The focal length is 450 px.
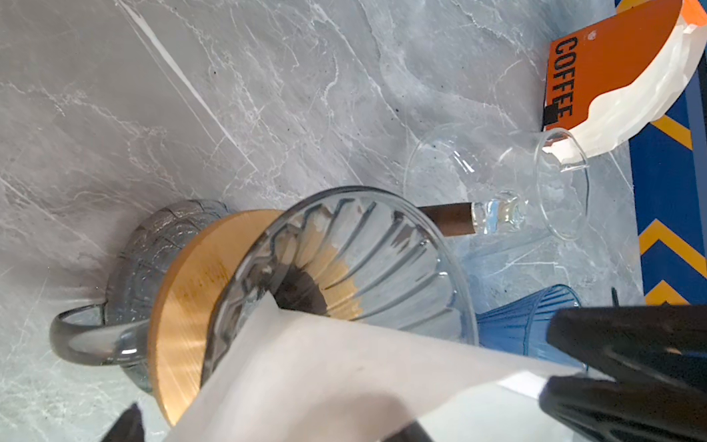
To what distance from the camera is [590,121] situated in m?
0.526

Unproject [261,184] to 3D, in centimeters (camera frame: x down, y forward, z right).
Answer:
(-2.4, 31.0, -6.7)

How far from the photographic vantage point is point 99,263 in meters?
0.237

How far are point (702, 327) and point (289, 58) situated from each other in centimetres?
27.4

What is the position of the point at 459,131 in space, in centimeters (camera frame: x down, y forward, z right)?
(-8.3, 46.2, 9.9)

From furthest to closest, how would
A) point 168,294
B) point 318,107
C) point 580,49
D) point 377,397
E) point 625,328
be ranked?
point 580,49 → point 318,107 → point 168,294 → point 625,328 → point 377,397

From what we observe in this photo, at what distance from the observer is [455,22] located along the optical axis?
1.523 feet

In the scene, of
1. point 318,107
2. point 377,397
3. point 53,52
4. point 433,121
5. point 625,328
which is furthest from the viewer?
point 433,121

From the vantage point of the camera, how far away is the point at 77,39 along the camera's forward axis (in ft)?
0.749

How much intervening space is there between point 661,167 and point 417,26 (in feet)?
1.675

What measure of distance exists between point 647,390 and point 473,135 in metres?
0.369

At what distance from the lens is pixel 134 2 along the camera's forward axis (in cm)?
25.0

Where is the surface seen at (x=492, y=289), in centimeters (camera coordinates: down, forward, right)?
(6.0, 48.6, 13.0)

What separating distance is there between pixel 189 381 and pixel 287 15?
26.0cm

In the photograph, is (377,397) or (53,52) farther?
(53,52)

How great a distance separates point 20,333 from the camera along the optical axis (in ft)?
0.694

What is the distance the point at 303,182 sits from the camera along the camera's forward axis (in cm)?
33.4

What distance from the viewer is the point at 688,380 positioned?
0.508ft

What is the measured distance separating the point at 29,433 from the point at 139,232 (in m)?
0.110

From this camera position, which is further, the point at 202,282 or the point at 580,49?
the point at 580,49

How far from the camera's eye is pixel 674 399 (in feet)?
0.417

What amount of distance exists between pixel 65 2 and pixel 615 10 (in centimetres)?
81.8

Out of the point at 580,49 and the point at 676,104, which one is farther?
the point at 676,104
